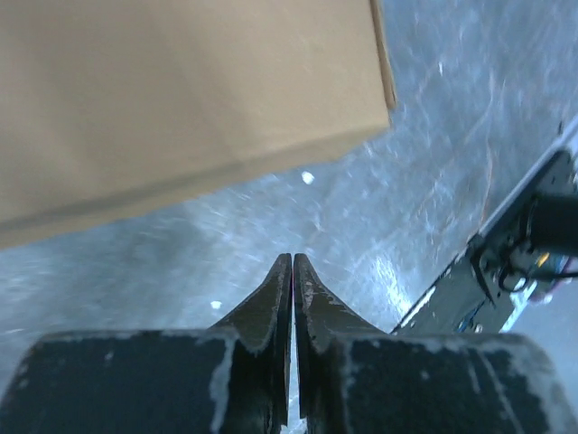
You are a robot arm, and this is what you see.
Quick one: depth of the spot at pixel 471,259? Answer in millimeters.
approximately 331 millimeters

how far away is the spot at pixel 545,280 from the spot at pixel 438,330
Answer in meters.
approximately 0.180 meters

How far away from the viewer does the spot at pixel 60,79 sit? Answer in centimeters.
approximately 15.8 centimeters

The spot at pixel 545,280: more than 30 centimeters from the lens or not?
yes

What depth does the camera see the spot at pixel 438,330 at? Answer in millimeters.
approximately 315 millimeters

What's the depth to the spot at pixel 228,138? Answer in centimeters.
approximately 20.1 centimeters

